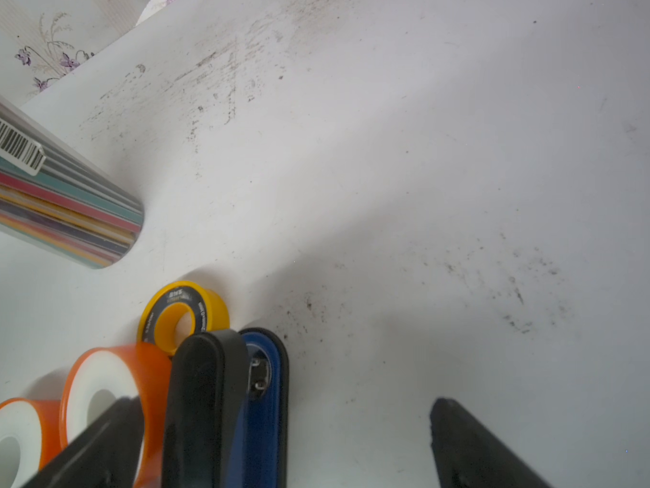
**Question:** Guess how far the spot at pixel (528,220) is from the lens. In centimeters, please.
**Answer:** 18.1

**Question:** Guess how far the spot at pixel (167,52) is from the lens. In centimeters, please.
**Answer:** 33.7

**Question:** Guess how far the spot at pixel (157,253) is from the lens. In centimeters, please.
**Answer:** 23.1

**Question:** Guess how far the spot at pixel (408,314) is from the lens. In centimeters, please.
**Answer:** 17.7

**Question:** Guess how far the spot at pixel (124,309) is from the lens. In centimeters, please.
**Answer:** 21.9

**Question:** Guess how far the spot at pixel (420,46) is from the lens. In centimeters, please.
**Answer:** 24.5

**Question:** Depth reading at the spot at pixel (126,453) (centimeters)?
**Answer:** 8.3

